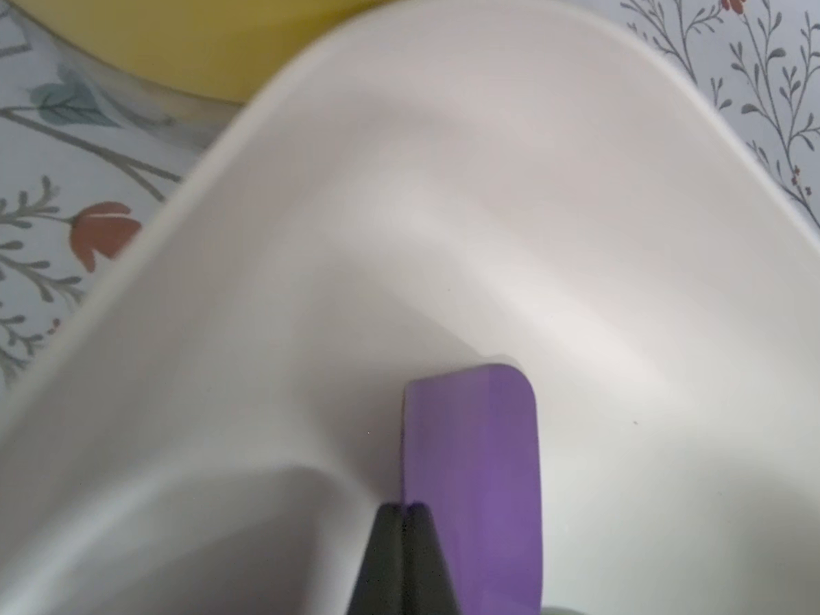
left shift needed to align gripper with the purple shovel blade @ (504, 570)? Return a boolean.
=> false
